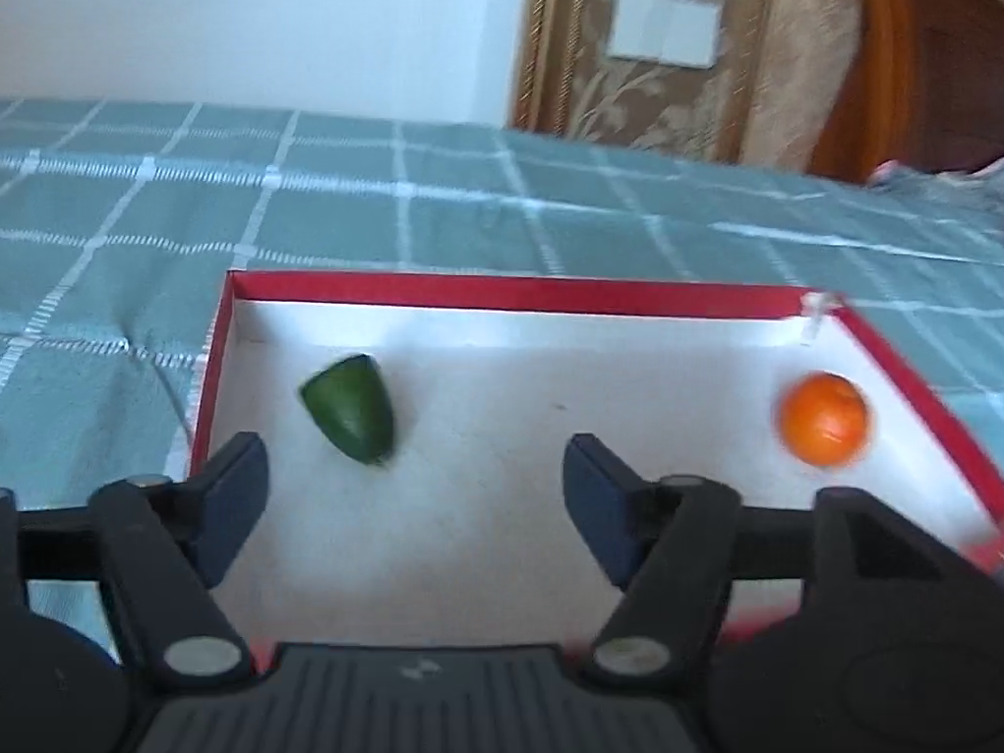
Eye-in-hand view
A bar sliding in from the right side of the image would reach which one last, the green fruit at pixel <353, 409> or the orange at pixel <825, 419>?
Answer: The green fruit.
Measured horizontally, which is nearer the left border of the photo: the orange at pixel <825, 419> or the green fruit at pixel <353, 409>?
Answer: The green fruit.
